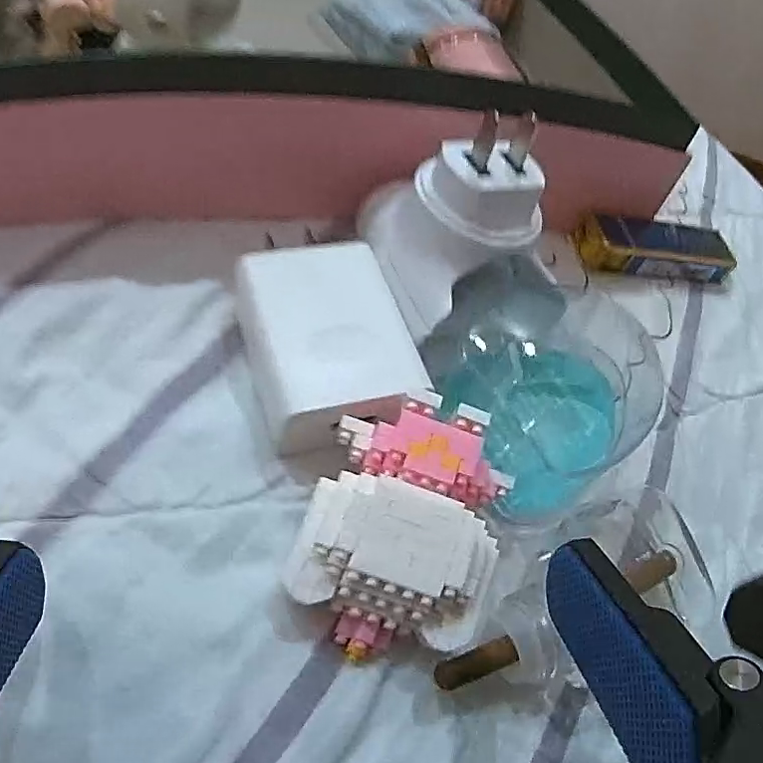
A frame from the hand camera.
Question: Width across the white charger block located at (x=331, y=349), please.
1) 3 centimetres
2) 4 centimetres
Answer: 2)

